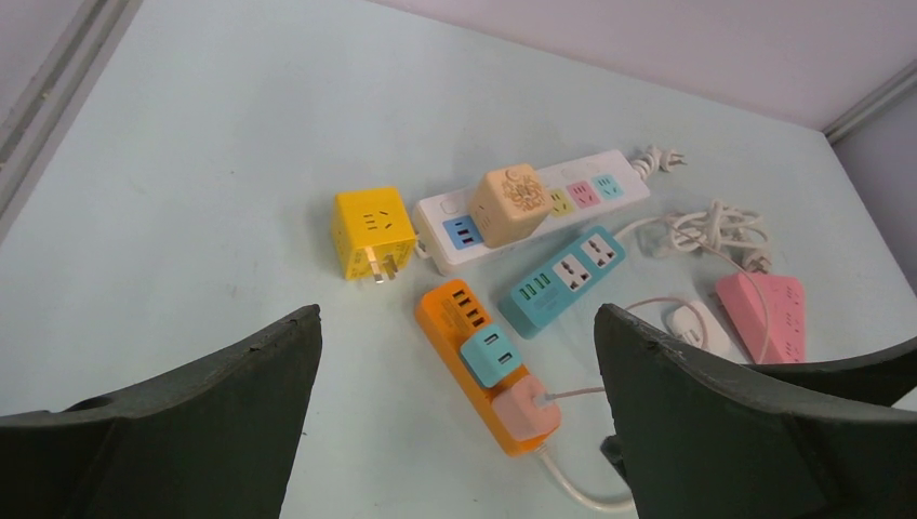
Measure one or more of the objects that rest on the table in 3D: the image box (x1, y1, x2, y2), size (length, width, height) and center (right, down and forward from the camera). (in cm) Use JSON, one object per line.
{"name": "yellow plug adapter", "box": [331, 187, 416, 283], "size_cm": [7.2, 6.2, 5.9], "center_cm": [-8.2, -1.5, 42.5]}
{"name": "yellow plug adapter", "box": [468, 163, 554, 249], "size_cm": [6.0, 5.7, 9.0], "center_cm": [4.2, -3.7, 46.3]}

